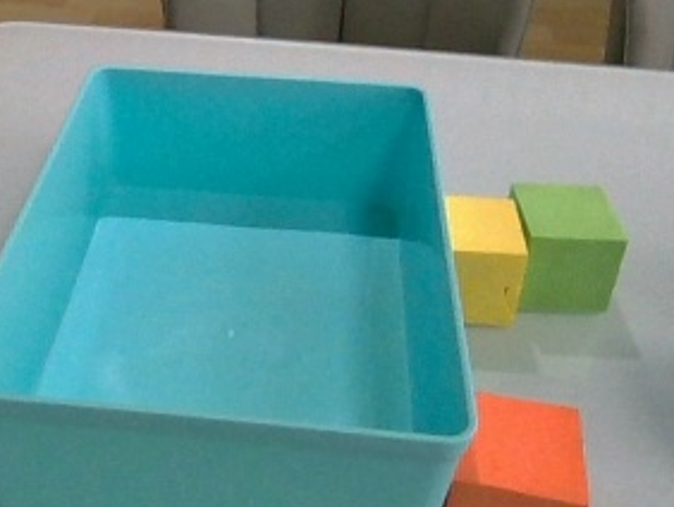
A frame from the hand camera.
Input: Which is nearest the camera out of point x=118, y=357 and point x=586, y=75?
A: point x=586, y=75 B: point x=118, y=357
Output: B
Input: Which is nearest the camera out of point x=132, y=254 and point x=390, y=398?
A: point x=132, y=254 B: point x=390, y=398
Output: B
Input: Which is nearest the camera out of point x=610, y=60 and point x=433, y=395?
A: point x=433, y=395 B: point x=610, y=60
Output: A
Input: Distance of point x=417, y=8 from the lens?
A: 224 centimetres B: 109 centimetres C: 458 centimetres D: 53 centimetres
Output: B
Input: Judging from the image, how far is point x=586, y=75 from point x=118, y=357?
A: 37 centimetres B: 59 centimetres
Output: B
